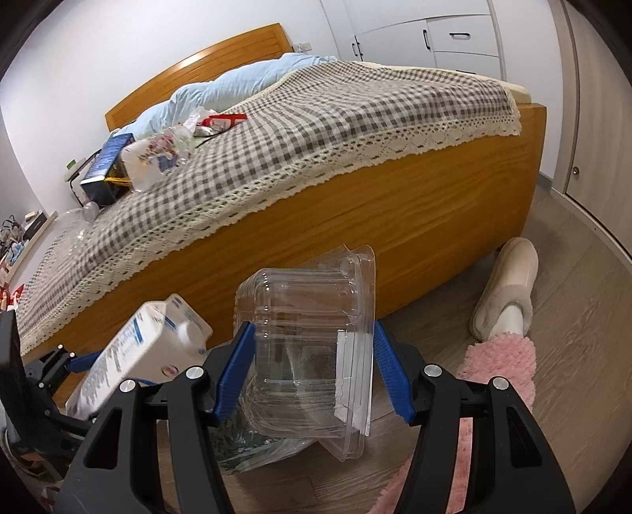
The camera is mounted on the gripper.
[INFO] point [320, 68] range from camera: 29 inches
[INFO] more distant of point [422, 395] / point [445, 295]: point [445, 295]
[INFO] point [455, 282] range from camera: 21 inches
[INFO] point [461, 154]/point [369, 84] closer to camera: point [461, 154]
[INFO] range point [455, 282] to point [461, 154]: 14 inches
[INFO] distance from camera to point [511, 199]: 17 inches
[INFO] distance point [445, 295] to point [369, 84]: 20 inches
